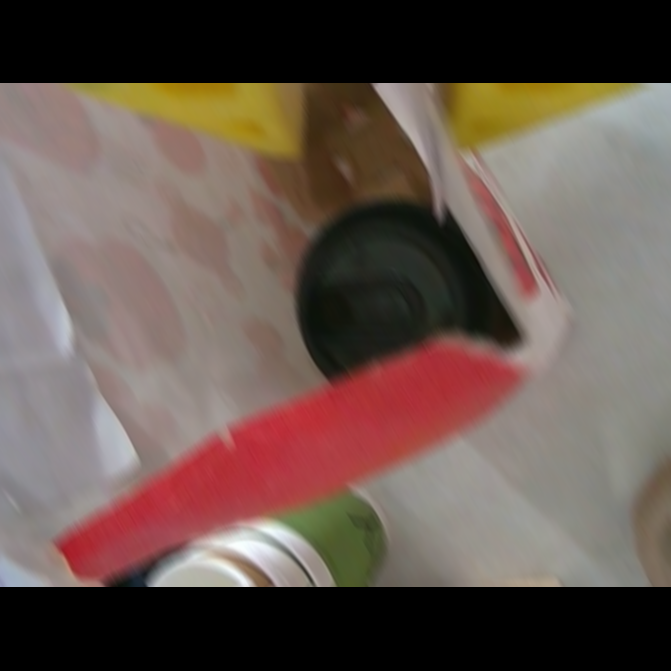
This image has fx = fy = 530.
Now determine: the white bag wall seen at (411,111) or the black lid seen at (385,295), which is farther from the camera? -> It would be the black lid.
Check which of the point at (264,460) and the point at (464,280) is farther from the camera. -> I'd go with the point at (464,280).
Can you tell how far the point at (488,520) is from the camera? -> Maybe 32.4 cm.
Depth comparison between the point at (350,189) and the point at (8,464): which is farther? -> That would be the point at (350,189).
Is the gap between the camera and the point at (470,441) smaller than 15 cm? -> No.
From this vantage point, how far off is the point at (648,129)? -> About 26.7 cm.
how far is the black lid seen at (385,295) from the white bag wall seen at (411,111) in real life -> Straight line: 13.1 cm.
